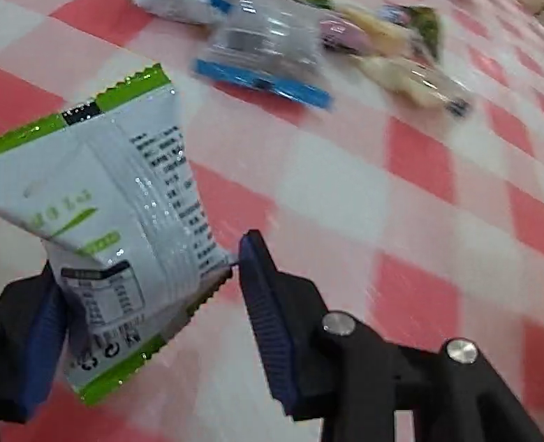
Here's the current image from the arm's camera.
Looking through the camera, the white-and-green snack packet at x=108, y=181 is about nine centimetres away.
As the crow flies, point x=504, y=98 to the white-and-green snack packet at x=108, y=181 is forty-two centimetres.
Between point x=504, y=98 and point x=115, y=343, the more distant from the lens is point x=504, y=98.
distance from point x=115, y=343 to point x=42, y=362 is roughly two centimetres
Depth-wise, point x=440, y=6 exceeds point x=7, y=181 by forty centimetres.
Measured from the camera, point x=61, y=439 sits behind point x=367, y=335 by three centimetres.
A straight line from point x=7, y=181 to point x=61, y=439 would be nine centimetres long.
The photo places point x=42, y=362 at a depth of eight centimetres.
